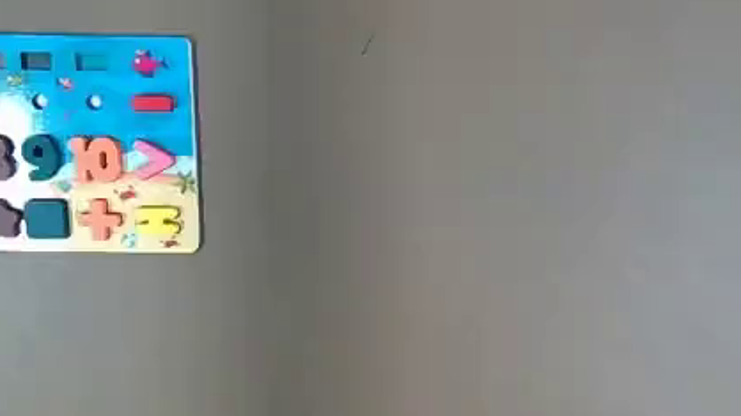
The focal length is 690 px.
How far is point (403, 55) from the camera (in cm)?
55.4
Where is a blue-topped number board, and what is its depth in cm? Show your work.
Position in the image: (13, 140)
Edges: (30, 250), (34, 35)
Size in the image = sqrt((34 - 30)^2 + (250 - 35)^2) = 215 px
True size ≈ 17.8 cm
Distance from the camera = focal length * true size / size in the image = 690 * 17.8 / 215 = 57.1 cm
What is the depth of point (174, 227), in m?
0.573
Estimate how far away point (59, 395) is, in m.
0.600
